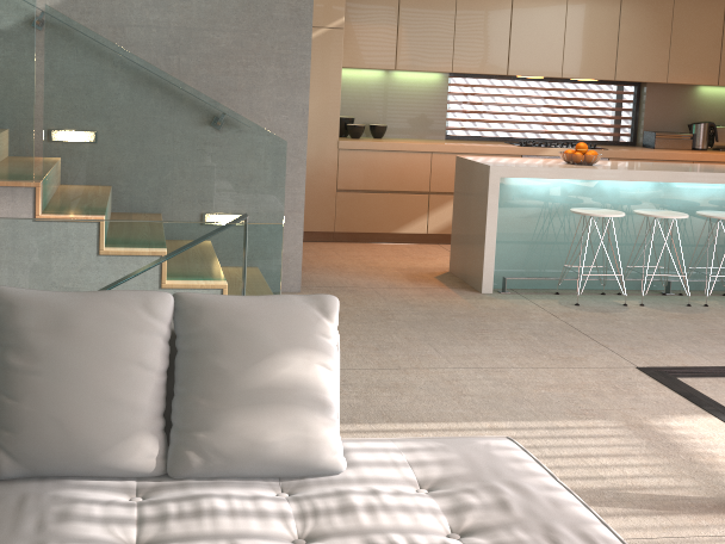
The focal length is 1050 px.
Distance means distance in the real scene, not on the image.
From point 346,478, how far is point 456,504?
323 millimetres

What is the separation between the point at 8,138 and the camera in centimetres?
532

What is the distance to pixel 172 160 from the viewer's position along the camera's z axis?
5508mm

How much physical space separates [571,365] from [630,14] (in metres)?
5.06

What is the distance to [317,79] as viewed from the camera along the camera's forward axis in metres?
8.94

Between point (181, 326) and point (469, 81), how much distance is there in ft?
24.7

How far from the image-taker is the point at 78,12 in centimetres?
651

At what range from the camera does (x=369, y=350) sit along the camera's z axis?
5.78 meters

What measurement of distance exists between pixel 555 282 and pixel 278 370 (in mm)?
5101

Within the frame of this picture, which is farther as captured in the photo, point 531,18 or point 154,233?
point 531,18

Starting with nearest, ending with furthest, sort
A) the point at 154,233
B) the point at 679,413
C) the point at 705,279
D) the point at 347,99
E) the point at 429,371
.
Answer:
1. the point at 154,233
2. the point at 679,413
3. the point at 429,371
4. the point at 705,279
5. the point at 347,99

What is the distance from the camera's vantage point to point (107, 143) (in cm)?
543

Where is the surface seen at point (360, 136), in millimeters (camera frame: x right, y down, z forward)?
(-16, -1219, 9422)

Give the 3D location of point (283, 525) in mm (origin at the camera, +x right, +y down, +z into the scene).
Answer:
(-194, 616, 2621)

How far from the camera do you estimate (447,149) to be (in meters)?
9.29

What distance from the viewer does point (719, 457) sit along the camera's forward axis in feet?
14.5

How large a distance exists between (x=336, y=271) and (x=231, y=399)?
5.12 m

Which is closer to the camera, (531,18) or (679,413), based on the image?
(679,413)

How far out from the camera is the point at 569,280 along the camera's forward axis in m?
7.74

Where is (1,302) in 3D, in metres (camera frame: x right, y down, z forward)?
(-0.96, 0.08, 2.79)

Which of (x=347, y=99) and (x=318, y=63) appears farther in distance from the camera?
(x=347, y=99)

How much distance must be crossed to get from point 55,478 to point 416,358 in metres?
3.06

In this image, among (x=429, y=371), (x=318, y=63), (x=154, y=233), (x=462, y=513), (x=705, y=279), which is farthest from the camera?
(x=318, y=63)
